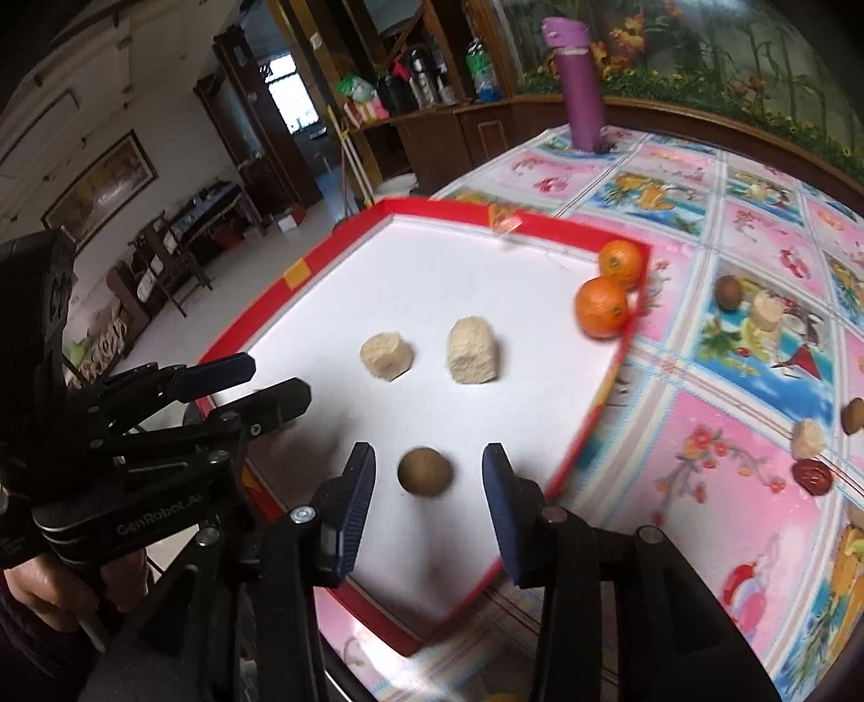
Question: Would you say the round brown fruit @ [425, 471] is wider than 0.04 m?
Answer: nope

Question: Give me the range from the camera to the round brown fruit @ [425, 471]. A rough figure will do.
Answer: 0.13 m

